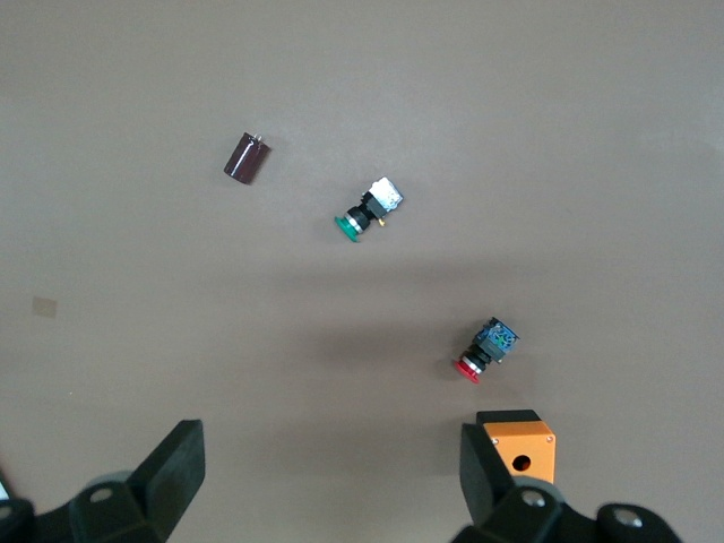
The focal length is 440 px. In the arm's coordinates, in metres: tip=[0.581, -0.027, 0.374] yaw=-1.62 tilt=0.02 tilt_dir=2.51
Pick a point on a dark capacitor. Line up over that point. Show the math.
Dark capacitor: pixel (250, 153)
Going straight down, the gripper lands at: (356, 281)
Gap right in the image ≈ -0.117 m
Gap up in the image ≈ 0.151 m
Image right, in the arm's axes = (cos(yaw), sin(yaw)) = (cos(-1.62), sin(-1.62)) = (-0.049, -0.999)
Image up, in the arm's axes = (-sin(yaw), cos(yaw)) = (0.999, -0.049)
Move = gap right × image right + gap up × image up = -0.117 × (-0.049, -0.999) + 0.151 × (0.999, -0.049) = (0.157, 0.109) m
New position = tip + move = (0.581, -0.027) + (0.157, 0.109) = (0.738, 0.082) m
Distance to move = √(0.157² + 0.109²) = 0.191 m
Lined up to begin with (within 0.02 m)? 0.191 ≥ 0.02, so no
